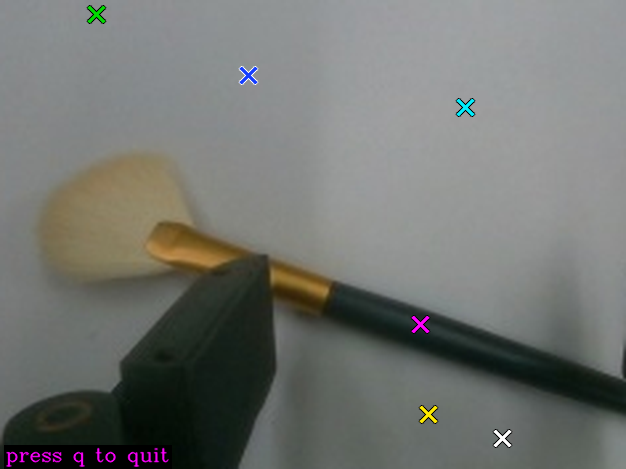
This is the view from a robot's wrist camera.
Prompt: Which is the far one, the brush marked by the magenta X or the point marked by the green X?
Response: The point marked by the green X.

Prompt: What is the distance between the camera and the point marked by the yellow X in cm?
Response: 11.4 cm.

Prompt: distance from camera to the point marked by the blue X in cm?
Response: 13.2 cm.

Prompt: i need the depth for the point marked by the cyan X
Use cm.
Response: 12.8 cm.

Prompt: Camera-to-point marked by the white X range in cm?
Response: 11.2 cm.

